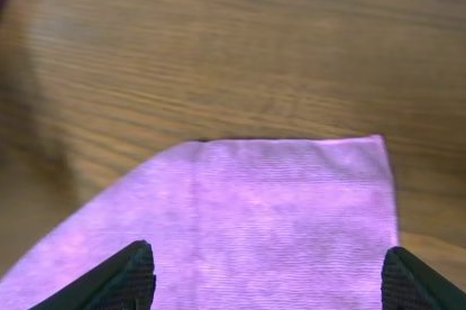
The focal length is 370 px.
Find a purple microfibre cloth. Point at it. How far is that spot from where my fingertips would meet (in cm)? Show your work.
Where the fingertips would meet: pixel (266, 273), depth ≈ 9.5 cm
Purple microfibre cloth: pixel (262, 215), depth ≈ 27.6 cm
Forward = object depth − fingertip depth = 27.6 − 9.5 = 18.1 cm
Right of the fingertips ≈ -0.4 cm
Down from the fingertips ≈ 2.2 cm
Distance = √(forward² + right² + down²) = √(18.1² + (-0.4)² + 2.2²) = 18.2 cm
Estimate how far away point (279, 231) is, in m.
0.271
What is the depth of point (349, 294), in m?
0.251
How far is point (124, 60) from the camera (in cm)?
34.0
